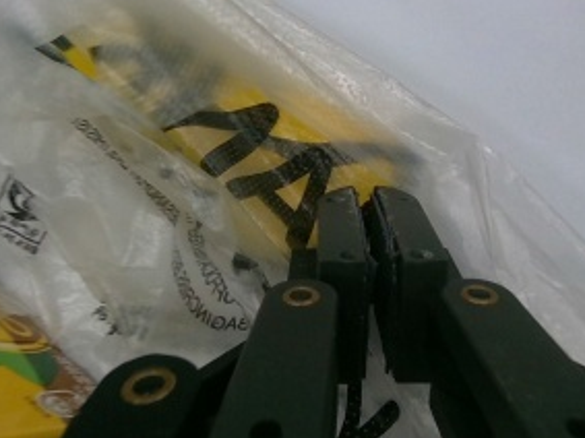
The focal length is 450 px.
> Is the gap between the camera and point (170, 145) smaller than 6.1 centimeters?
no
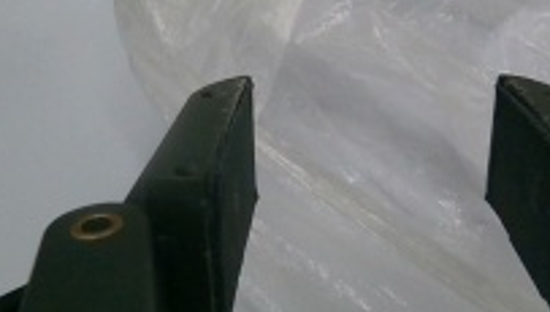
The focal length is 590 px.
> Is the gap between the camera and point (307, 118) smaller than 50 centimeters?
yes
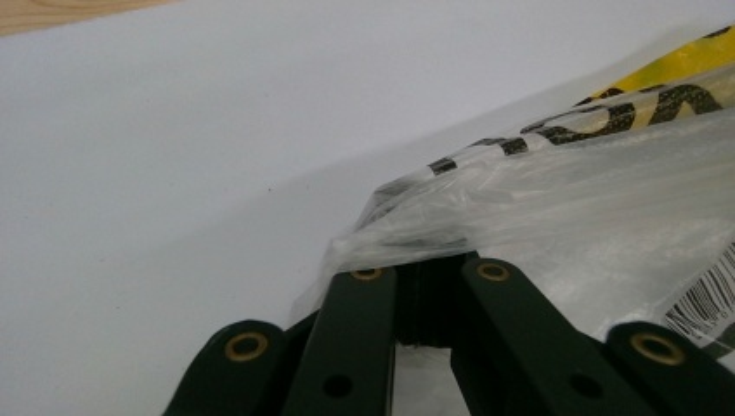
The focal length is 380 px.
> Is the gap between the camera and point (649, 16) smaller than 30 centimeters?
yes
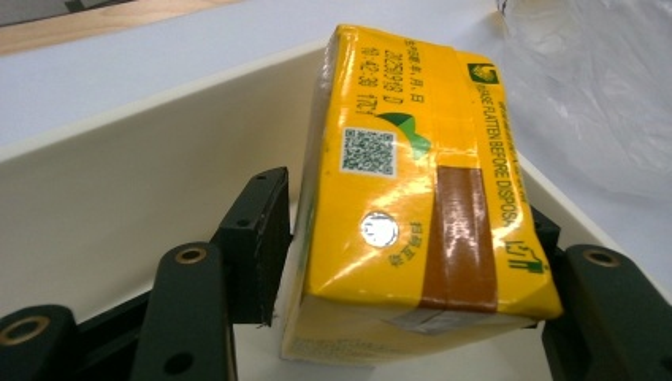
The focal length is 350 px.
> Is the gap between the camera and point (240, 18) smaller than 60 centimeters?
yes
